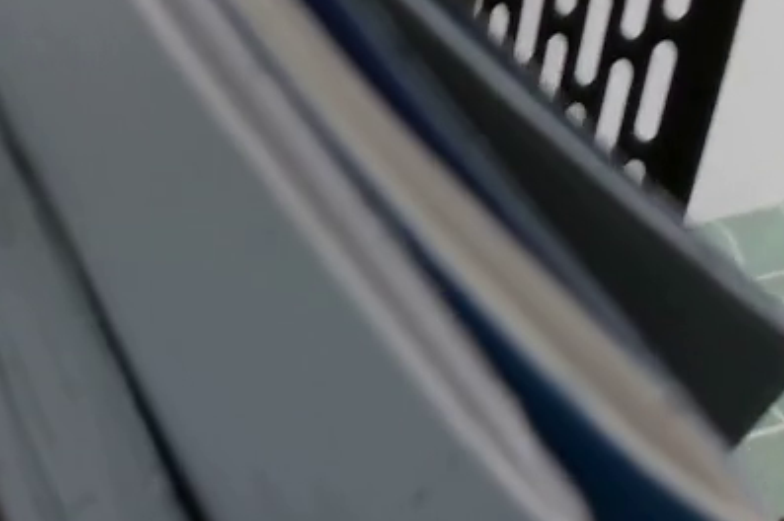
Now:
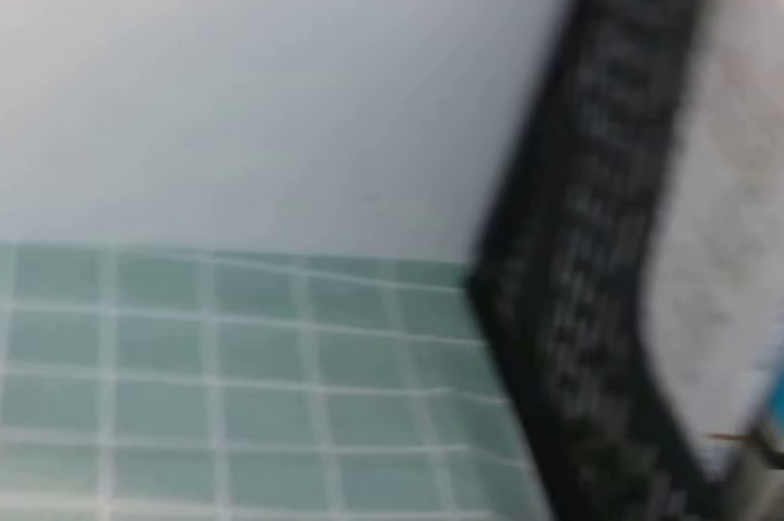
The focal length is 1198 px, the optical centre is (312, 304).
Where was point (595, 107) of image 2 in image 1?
out of view
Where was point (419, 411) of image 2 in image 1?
out of view
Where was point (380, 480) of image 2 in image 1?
out of view
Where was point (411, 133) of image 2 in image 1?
out of view
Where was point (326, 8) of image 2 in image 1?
out of view
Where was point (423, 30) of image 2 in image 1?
out of view
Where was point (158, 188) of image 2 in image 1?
out of view
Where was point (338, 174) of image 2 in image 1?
out of view
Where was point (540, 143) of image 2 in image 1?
out of view
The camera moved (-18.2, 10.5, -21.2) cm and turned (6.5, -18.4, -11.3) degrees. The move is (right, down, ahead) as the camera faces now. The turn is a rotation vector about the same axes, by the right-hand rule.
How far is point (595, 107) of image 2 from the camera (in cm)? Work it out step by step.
Same point in image 1: out of view, so can't triangulate
Estimated depth ≈ 51.8 cm
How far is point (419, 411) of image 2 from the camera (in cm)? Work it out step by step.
Same point in image 1: out of view, so can't triangulate
Estimated depth ≈ 58.6 cm
